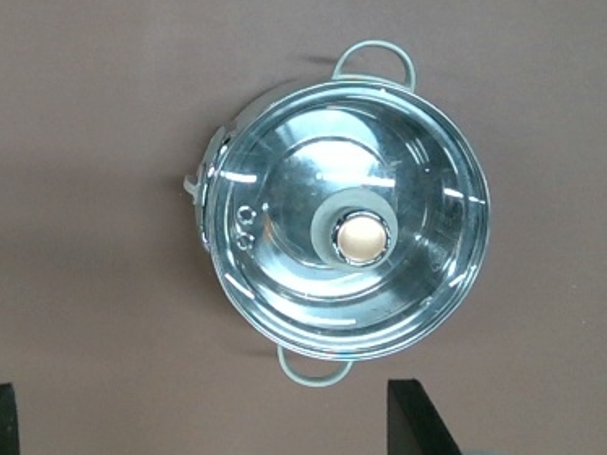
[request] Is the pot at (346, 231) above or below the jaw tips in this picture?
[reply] above
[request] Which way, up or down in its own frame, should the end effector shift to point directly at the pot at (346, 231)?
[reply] down
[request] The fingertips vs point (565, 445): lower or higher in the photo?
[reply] higher
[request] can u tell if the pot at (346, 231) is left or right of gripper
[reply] right
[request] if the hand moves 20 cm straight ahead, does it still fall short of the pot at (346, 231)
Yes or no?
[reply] yes
